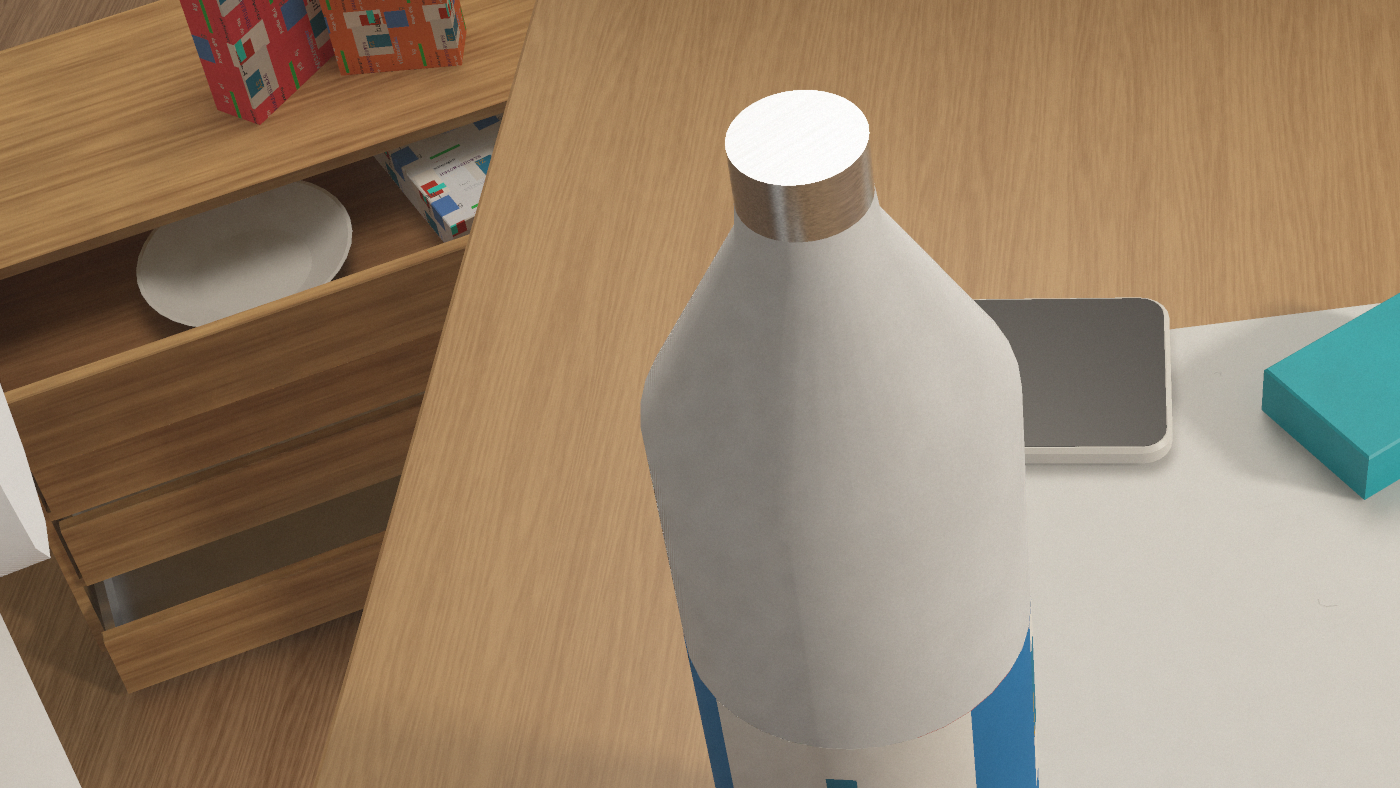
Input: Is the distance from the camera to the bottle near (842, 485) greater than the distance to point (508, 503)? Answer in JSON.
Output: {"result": false}
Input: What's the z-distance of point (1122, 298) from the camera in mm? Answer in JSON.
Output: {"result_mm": 888}
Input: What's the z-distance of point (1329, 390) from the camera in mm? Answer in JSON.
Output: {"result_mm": 827}
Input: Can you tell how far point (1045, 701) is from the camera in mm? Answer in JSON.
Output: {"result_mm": 781}
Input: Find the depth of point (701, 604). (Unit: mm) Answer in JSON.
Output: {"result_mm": 576}
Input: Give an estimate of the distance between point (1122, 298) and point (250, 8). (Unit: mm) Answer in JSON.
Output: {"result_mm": 1004}
